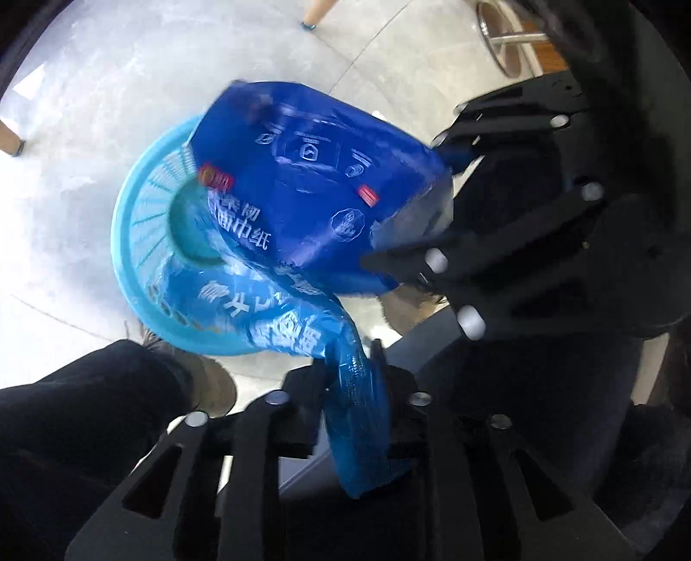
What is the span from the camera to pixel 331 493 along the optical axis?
0.10 m

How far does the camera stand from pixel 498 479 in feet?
0.15

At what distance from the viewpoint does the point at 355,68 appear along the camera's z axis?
0.46 m

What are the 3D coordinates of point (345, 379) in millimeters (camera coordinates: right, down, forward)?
(-1, 34, 96)

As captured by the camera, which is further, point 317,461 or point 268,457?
point 317,461

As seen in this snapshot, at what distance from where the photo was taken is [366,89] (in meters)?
0.49

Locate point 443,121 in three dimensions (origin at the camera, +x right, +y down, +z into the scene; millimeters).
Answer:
(281, -504, 650)

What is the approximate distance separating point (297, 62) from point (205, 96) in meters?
0.20

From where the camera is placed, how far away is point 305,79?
41.6cm

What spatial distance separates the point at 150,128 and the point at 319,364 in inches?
19.12

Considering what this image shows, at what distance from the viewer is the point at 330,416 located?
0.309ft

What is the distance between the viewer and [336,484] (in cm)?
10.7

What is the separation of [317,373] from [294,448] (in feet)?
0.11

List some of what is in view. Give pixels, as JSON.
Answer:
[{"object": "basket", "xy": [143, 242]}]

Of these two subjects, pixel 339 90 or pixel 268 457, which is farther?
pixel 339 90

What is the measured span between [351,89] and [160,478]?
25.94 inches

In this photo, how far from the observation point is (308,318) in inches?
4.24
